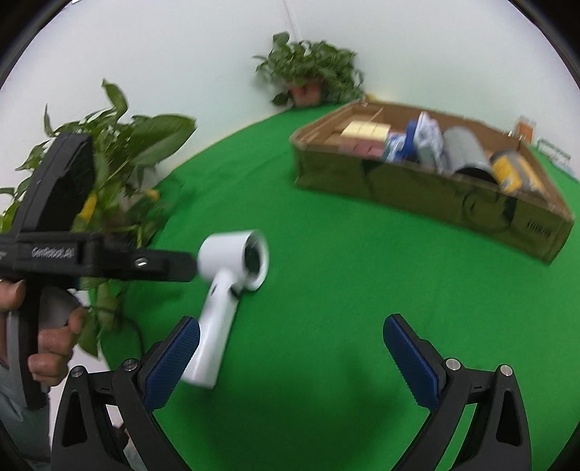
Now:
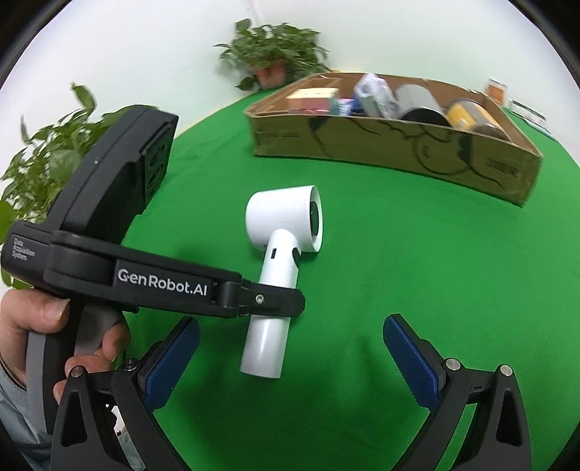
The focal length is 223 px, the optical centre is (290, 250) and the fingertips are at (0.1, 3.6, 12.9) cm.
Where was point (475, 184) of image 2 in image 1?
[509, 243]
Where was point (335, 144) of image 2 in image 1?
[384, 189]
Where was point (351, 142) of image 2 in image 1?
[401, 191]
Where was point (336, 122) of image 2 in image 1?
[390, 169]
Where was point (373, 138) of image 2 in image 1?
[425, 189]
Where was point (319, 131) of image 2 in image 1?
[371, 174]
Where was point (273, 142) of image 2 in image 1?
[318, 175]
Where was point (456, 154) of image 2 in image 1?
[500, 214]
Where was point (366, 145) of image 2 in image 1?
[416, 195]
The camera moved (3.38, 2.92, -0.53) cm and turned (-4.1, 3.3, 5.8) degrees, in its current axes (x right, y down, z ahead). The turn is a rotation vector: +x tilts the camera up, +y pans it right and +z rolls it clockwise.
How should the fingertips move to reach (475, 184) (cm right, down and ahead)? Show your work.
In image 1: (509, 243)
Lens distortion: too large to triangulate
Depth by eye ~ 17.8 cm
Right of the camera ~ 20.9 cm
Down from the camera ~ -7.5 cm
Offset = (right, down, depth) - fingertips = (20.9, -7.5, 17.8) - (0.1, 3.6, 12.9) = (20.8, -11.1, 4.9) cm
Between the fingers? no
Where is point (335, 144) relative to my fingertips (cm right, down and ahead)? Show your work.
In image 1: (384, 189)
Lens distortion: too large to triangulate
Depth by eye ~ 24.2 cm
Right of the camera ~ 5.4 cm
Down from the camera ~ -12.9 cm
Offset = (right, down, depth) - fingertips = (5.4, -12.9, 24.2) - (0.1, 3.6, 12.9) = (5.3, -16.5, 11.3) cm
Between the fingers? no
